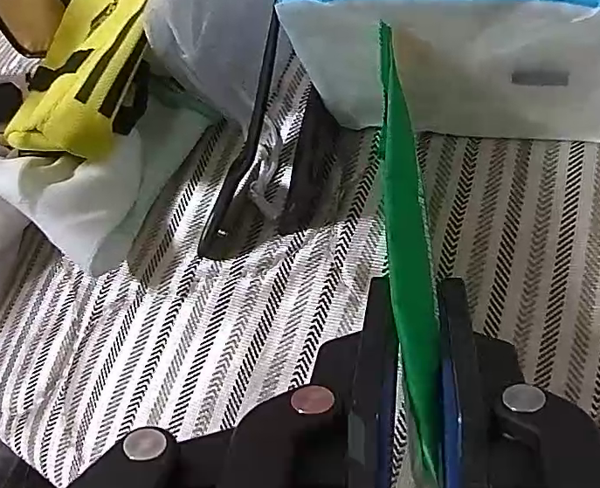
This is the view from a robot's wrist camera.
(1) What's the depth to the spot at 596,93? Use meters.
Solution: 0.122 m
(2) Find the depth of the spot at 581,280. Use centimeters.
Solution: 13.0 cm
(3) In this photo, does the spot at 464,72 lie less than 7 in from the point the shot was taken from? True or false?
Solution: true
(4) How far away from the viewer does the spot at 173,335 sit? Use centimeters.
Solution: 16.8 cm
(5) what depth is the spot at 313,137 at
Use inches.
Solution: 6.8 in
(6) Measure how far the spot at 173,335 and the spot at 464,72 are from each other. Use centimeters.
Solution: 11.8 cm
